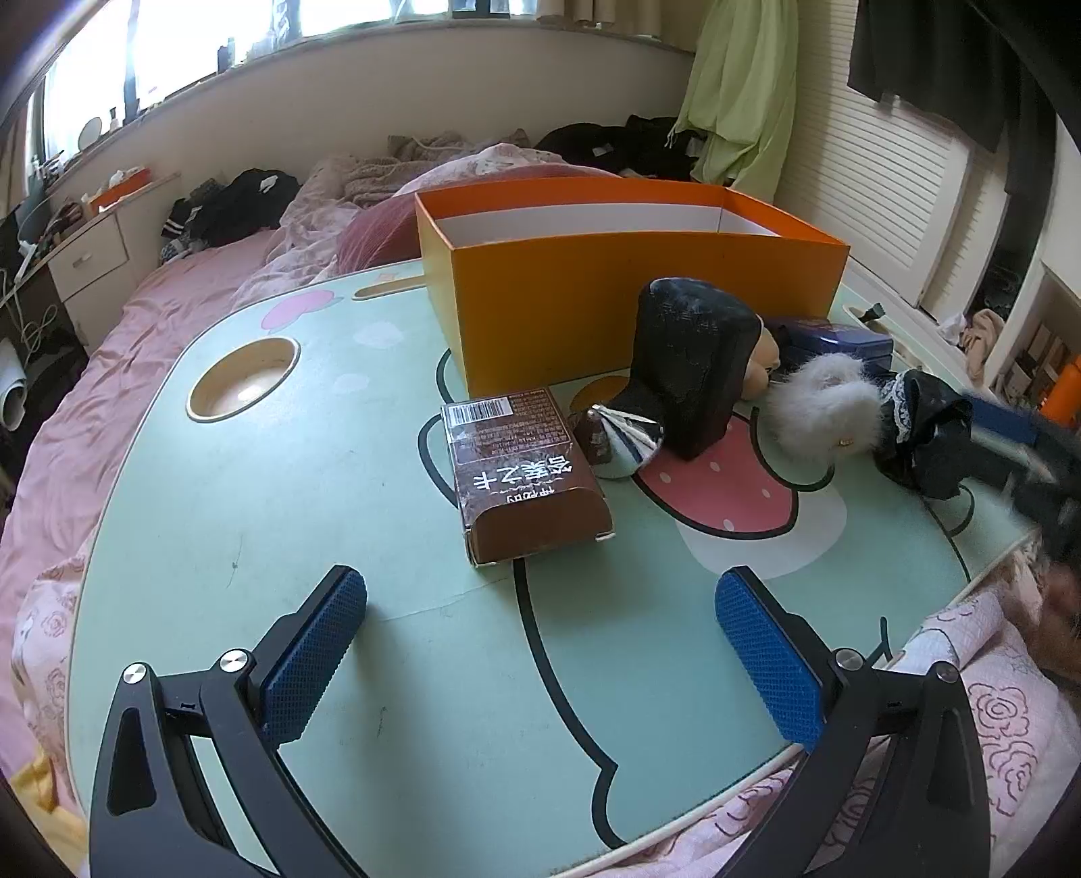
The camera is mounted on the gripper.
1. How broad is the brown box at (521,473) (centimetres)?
3.9 centimetres.
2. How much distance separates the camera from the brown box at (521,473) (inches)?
4.7 inches.
